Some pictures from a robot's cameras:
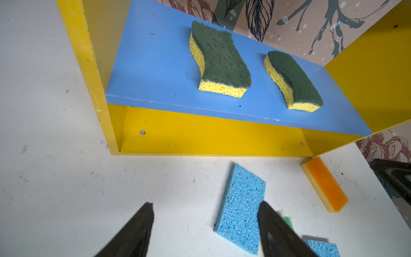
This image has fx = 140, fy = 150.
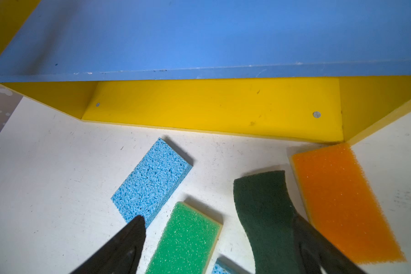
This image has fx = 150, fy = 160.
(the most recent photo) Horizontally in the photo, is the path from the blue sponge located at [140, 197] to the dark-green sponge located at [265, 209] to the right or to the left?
right
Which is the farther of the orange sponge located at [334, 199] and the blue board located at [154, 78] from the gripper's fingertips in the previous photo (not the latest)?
orange sponge
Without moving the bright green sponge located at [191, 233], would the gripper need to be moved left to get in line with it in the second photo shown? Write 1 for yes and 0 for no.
1
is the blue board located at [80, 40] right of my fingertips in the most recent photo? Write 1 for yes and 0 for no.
0
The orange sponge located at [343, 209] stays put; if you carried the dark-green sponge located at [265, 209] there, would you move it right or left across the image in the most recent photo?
right
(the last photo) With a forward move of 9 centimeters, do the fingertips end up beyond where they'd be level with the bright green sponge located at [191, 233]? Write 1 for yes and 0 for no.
1
